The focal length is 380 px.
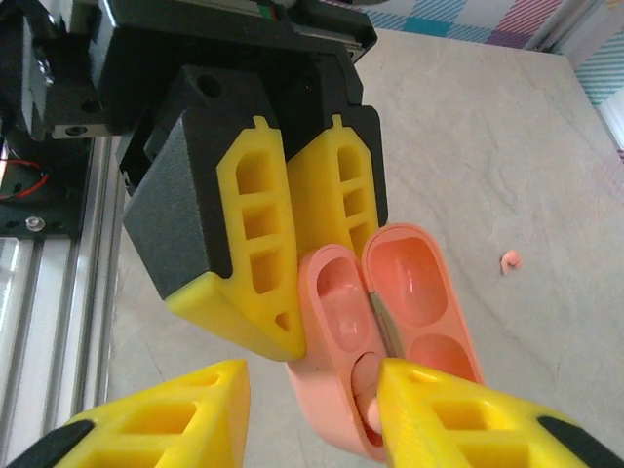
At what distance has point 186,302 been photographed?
0.096 m

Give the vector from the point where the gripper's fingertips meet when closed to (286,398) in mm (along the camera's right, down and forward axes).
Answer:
(-20, 108, 242)

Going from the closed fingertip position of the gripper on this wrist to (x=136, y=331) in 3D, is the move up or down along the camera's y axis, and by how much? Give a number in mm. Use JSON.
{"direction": "down", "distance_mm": 49}

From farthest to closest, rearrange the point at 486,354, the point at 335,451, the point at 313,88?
the point at 486,354 → the point at 335,451 → the point at 313,88

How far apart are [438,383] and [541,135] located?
0.621 meters

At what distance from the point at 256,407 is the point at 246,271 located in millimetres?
277

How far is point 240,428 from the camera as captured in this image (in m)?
0.083

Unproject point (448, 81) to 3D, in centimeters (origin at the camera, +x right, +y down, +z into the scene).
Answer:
(21.3, -23.2, 57.4)

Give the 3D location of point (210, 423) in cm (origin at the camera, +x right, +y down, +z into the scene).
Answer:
(-1.6, 3.1, 6.3)

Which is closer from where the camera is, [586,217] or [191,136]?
[191,136]

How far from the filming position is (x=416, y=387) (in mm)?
74

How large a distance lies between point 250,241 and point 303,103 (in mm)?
46

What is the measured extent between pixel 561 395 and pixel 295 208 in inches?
16.66

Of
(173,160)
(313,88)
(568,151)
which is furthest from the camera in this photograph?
(568,151)

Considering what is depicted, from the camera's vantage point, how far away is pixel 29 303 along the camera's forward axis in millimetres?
321

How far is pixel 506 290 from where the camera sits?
437 mm

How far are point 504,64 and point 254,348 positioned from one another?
698 mm

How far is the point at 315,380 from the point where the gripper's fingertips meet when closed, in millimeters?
12

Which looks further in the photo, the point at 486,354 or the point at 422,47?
the point at 422,47

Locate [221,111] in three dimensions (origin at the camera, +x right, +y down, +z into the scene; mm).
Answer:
(-19, -27, 84)

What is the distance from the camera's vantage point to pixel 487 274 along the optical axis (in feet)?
1.445

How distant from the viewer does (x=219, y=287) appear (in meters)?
0.085

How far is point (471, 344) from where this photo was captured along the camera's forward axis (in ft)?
0.327

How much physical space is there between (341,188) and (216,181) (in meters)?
0.041

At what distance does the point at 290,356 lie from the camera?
102 mm

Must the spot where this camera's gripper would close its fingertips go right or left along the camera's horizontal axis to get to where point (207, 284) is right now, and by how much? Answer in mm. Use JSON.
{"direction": "left", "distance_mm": 24}

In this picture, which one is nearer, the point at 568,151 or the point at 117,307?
the point at 117,307
